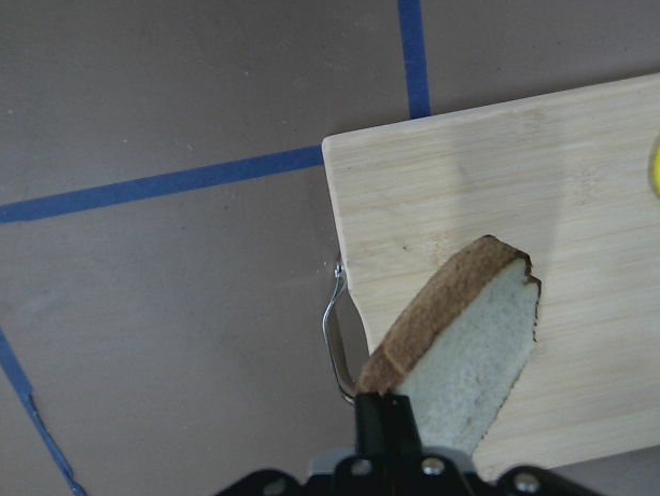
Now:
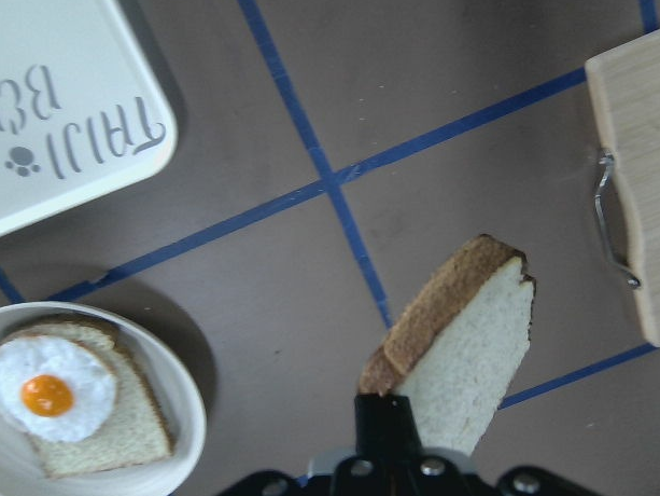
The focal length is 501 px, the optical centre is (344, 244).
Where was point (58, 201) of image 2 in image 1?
out of view
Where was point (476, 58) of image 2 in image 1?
[159, 101]
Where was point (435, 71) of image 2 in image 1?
[96, 107]
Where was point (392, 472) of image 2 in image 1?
on the gripper
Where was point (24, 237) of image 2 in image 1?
out of view
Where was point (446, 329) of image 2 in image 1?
moved
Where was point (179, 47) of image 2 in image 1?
out of view
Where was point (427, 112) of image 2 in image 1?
[86, 161]
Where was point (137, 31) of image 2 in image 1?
out of view
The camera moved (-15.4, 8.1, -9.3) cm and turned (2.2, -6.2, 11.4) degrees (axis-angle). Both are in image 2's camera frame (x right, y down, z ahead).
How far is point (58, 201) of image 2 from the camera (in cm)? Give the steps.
In image 1: out of view, so can't triangulate
Depth ≈ 33.6 cm
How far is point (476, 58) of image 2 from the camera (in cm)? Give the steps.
In image 1: (159, 101)
Lens distortion: small
Corrected for the turn = (159, 101) rotated by (-2.2, 6.2, -11.4) degrees = (198, 158)
Shift in x = 198 − 476 = -278 px
Pixels from centre = 198 − 344 = -146 px
Depth = (focal length × move right − pixels from centre × move ahead) ÷ shift = (501 × (-15.4) − (-146) × (-9.3)) ÷ (-278) = (-7715.4 − 1357.8) ÷ (-278) = -9073.2 ÷ (-278) = 32.6 cm
